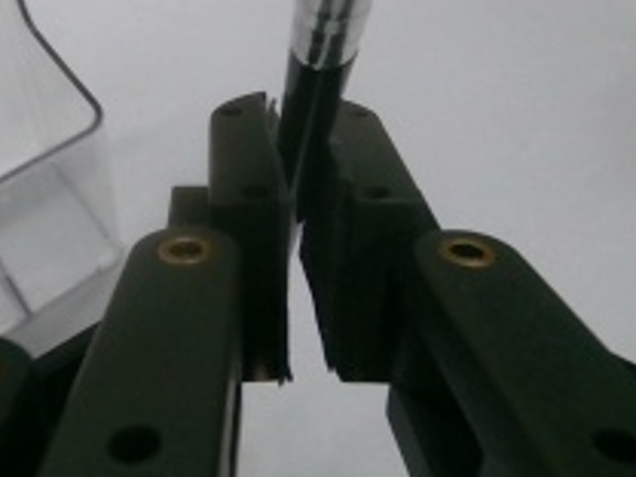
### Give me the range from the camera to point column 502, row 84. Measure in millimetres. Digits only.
320

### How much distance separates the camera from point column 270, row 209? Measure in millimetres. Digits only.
89

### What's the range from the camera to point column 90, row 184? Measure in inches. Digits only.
7.5

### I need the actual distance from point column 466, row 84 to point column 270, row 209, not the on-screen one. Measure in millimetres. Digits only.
249

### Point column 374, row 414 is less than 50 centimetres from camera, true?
yes

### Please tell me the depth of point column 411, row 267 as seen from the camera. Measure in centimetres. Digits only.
8.3

